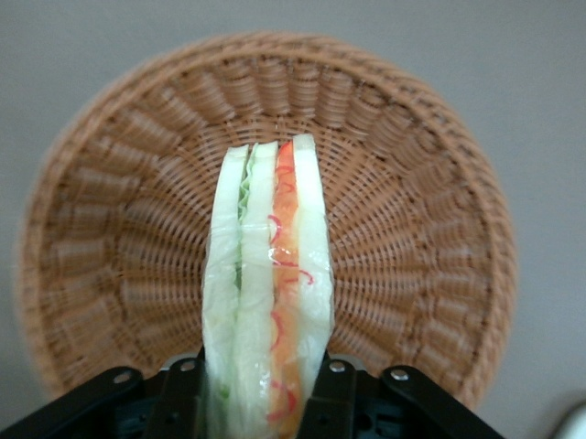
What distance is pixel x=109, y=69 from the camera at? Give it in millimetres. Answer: 243 mm.
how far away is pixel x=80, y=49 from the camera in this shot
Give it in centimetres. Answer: 24.1 cm.
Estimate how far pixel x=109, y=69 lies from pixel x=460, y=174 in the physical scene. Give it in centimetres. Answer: 24.1 cm.
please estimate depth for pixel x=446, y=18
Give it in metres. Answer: 0.252 m.
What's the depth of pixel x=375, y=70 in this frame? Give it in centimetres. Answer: 19.7 cm.
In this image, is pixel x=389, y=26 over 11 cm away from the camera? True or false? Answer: True.
